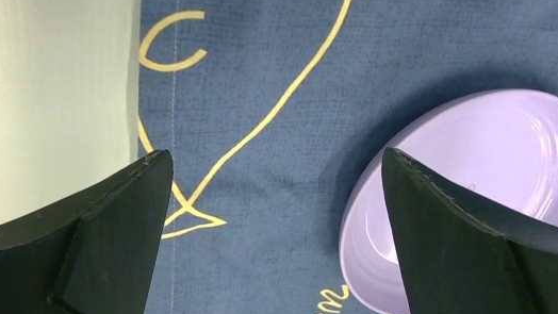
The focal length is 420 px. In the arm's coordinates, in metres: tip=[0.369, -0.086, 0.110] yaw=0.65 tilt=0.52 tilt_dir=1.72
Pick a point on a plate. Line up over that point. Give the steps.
Plate: at (517, 147)
Spot straight below the gripper: (235, 78)
Gap right in the picture ≈ 0.203 m
Gap up in the picture ≈ -0.074 m
Picture right, in the arm's axes = (cos(yaw), sin(yaw)) = (cos(0.65), sin(0.65)) = (0.796, 0.605)
Picture up, in the arm's axes = (-sin(yaw), cos(yaw)) = (-0.605, 0.796)
Move = gap right * picture right + gap up * picture up = 0.203 * (0.796, 0.605) + (-0.074) * (-0.605, 0.796) = (0.206, 0.064) m
Goal = tip + move = (0.369, -0.086) + (0.206, 0.064) = (0.575, -0.022) m
Distance to move = sqrt(0.206^2 + 0.064^2) = 0.216 m
Lined up to begin with (within 0.02 m)? 0.216 >= 0.02, so no
